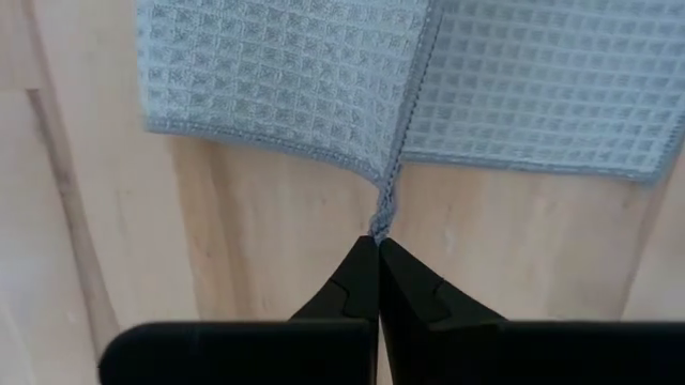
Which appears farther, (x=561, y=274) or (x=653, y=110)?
(x=561, y=274)

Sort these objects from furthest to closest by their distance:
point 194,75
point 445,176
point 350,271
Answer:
point 445,176 → point 194,75 → point 350,271

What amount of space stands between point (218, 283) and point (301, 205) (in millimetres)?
58

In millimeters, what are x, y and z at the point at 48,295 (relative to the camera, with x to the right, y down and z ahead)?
(-146, 49, 168)

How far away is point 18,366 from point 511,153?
27.0 centimetres

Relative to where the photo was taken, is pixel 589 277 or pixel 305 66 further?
pixel 589 277

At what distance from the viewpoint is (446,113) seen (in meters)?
0.144

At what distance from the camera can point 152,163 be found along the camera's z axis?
0.487 ft

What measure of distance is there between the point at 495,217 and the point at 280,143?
0.105 meters

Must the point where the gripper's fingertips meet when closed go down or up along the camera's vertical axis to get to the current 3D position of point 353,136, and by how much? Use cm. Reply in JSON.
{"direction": "up", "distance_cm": 4.3}

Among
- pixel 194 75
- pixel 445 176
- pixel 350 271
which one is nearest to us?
pixel 350 271

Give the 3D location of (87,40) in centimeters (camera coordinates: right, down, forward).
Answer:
(-9.9, -5.9, 13.1)

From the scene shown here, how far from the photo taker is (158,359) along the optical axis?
36mm

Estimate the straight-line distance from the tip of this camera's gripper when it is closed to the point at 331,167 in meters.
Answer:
0.056

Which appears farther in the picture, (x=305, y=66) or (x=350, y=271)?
(x=305, y=66)

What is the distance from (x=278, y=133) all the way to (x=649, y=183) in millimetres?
171

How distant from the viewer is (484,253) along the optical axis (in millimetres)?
171

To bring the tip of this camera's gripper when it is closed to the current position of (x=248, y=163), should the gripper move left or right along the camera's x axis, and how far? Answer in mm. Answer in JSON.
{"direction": "left", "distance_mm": 52}

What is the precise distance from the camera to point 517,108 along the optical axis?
0.477ft

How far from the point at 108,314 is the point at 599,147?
0.813 ft

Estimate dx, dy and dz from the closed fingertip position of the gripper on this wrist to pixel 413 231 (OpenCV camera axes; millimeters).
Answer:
(22, -2, 56)

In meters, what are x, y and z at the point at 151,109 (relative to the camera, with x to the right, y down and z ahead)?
(-0.074, -0.033, 0.131)

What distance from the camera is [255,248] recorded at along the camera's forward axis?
0.165m

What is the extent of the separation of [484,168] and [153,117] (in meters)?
0.139

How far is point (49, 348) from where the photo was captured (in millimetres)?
179

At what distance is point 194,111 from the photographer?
0.134 m

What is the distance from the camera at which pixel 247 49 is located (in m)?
0.130
